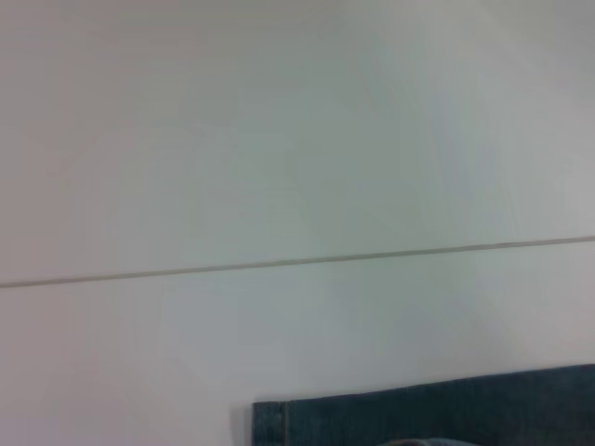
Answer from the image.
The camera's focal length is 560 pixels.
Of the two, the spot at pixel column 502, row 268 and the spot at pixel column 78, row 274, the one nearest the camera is the spot at pixel column 78, row 274.
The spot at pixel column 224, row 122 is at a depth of 46.6 cm.
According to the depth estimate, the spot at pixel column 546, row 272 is 42.7 cm from the camera.
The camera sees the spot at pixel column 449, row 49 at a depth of 63.6 cm.
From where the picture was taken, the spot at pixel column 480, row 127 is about 54.4 cm away.
